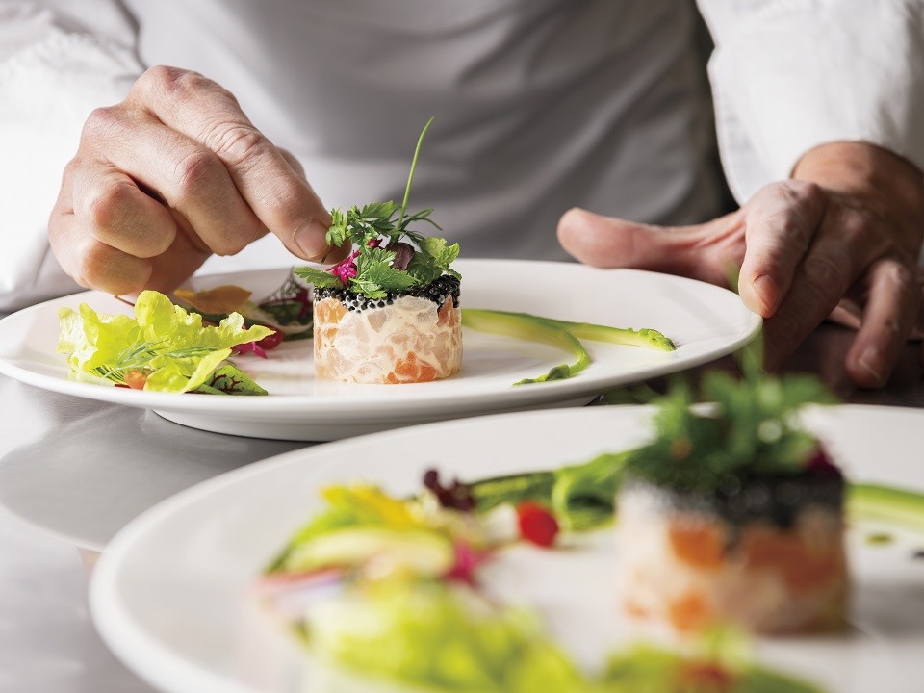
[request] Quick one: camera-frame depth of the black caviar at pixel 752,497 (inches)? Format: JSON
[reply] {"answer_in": 16.3}
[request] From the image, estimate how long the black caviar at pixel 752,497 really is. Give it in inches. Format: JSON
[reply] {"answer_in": 2.2}
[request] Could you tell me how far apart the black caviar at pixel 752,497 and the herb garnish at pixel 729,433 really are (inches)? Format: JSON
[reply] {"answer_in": 0.8}
